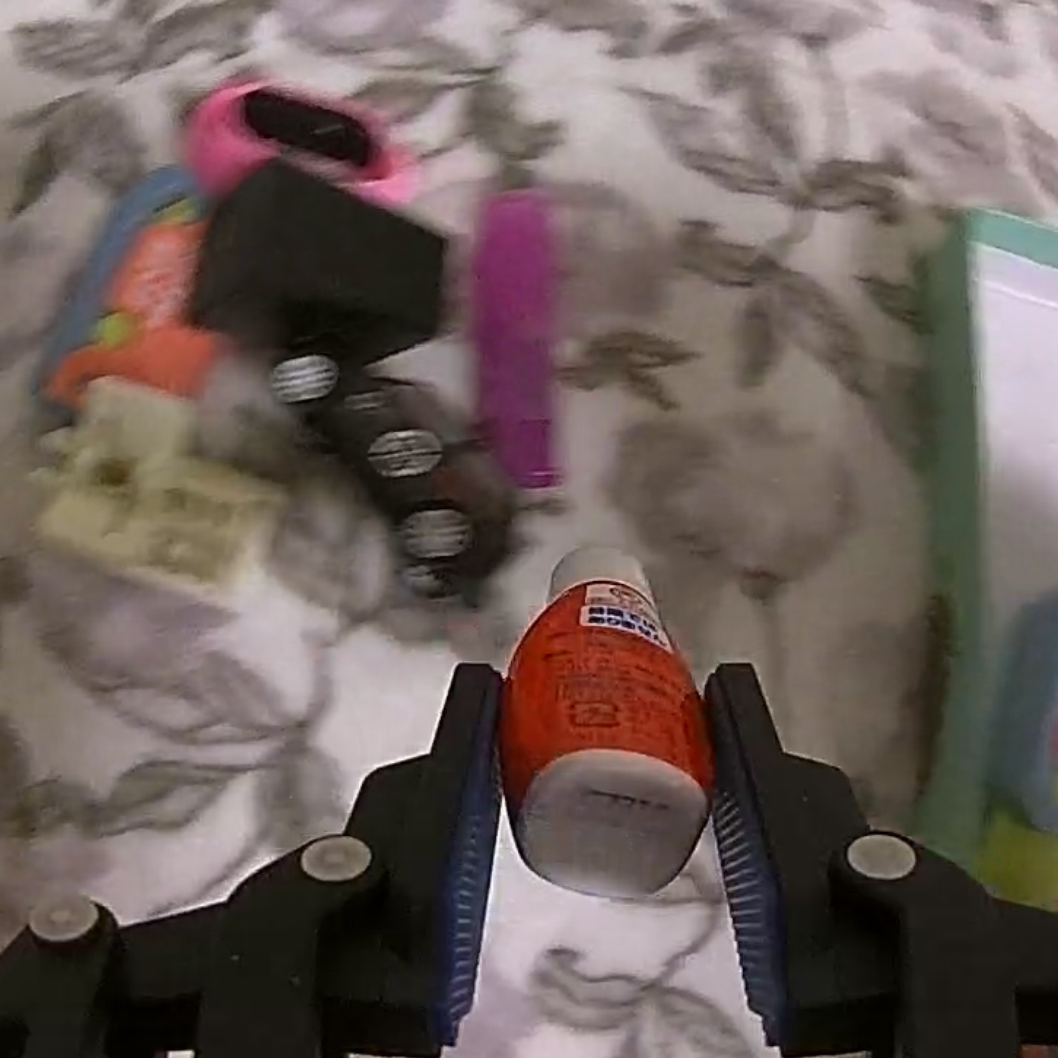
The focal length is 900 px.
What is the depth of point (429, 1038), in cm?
6.5
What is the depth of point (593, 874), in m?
0.10
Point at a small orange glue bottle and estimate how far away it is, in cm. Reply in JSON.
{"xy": [607, 723], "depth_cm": 9.8}
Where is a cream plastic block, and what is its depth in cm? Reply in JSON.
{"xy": [148, 502], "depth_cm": 15.7}
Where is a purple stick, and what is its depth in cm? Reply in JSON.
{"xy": [520, 356], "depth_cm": 21.7}
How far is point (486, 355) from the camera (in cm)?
21.7
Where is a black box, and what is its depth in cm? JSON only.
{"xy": [323, 254], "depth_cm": 17.2}
